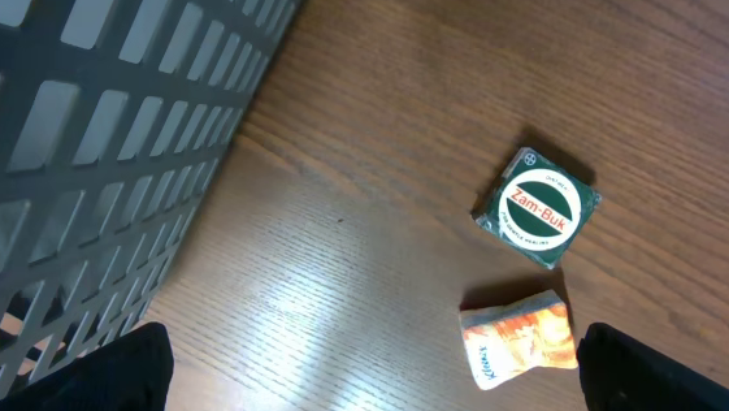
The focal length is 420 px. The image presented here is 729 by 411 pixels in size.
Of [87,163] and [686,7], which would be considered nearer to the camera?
[87,163]

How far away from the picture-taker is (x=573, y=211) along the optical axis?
28.3 cm

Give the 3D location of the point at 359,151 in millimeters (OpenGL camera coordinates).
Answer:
(-4, 40, -316)

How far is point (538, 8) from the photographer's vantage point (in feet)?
0.963

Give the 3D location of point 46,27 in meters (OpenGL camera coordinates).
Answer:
(-0.077, 0.043, -0.102)

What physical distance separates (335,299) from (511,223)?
0.474ft

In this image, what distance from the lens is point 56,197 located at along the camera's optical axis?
0.139 meters

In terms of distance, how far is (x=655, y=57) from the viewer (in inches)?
11.45

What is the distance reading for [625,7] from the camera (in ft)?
0.946

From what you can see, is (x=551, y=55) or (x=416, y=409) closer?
(x=551, y=55)

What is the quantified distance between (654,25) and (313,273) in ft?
1.000

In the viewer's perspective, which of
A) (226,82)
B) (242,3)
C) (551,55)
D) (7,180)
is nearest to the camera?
(7,180)

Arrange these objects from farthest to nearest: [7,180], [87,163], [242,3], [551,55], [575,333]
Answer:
1. [575,333]
2. [551,55]
3. [242,3]
4. [87,163]
5. [7,180]

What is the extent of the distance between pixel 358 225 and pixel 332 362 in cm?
11.3

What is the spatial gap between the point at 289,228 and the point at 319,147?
0.217 feet

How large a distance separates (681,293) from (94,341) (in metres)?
0.394

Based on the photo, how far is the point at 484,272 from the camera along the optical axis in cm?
31.9

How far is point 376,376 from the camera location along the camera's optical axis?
337mm

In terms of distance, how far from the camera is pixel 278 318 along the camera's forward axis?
33.8cm

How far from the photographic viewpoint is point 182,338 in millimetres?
346

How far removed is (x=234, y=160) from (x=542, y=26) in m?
0.246

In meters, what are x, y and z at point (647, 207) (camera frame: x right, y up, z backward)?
(0.207, -0.001, -0.303)
